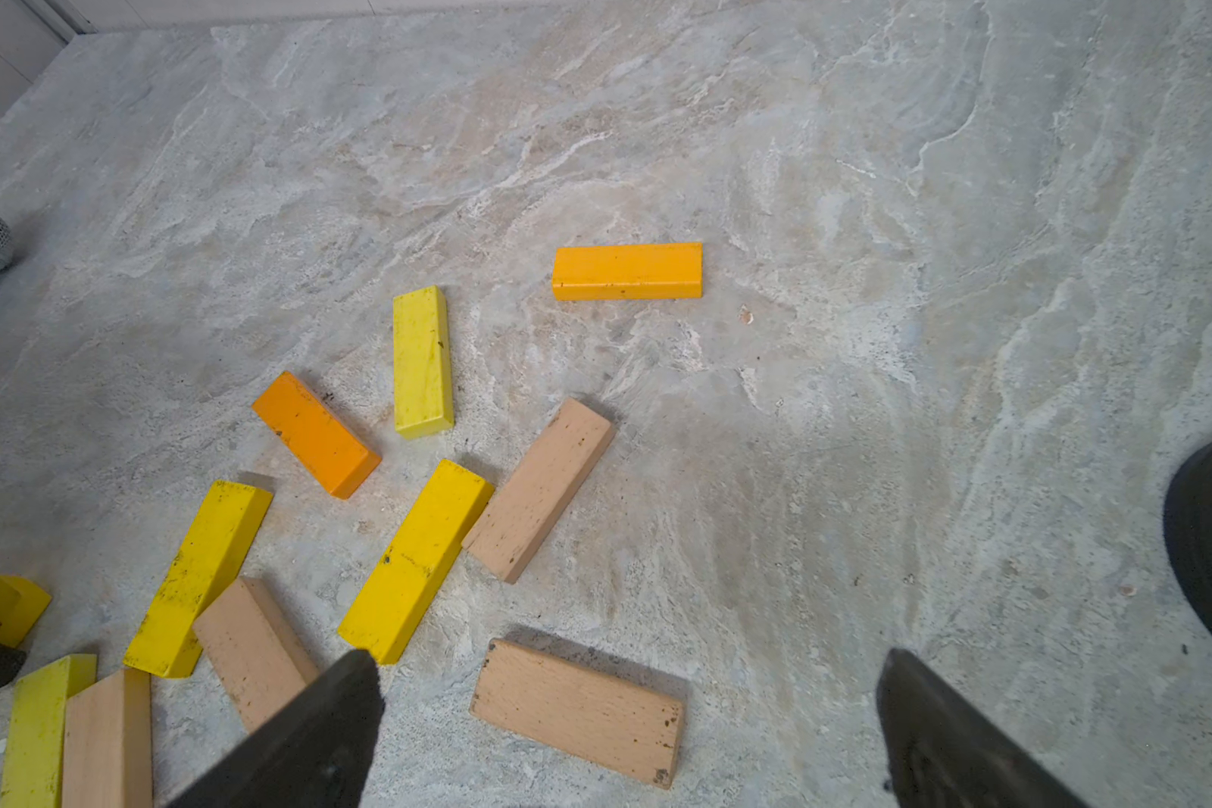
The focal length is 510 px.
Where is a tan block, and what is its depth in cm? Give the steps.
Position in the image: (576, 711)
Endpoints: (480, 676), (678, 747)
Size in pixels = sqrt((678 - 480)**2 + (747 - 676)**2) = 210 px
Actual size ~ 8.9 cm
Distance from the camera = focal length * actual size / size in pixels = 510 * 8.9 / 210 = 21.6 cm
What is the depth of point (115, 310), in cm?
38.6
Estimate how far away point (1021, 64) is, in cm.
35.5
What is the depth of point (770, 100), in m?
0.377
